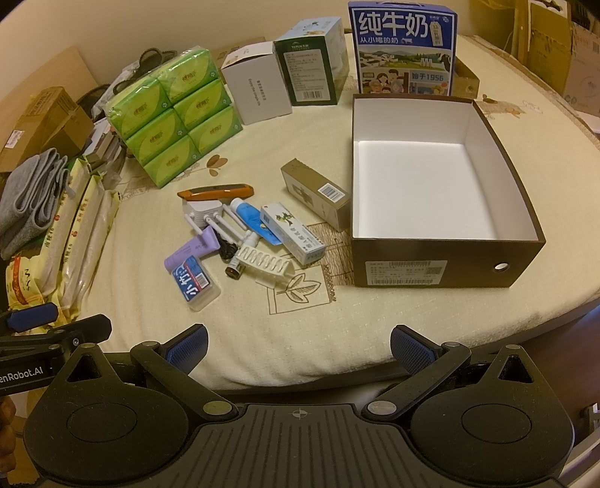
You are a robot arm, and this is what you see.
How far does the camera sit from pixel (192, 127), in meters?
0.582m
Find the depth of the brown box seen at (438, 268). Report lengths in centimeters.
31.9cm
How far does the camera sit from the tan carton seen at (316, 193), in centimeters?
42.4cm
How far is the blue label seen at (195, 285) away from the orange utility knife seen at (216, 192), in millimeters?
190mm
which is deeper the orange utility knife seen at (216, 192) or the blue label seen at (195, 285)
The orange utility knife
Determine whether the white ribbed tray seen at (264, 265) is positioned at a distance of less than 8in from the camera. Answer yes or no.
No
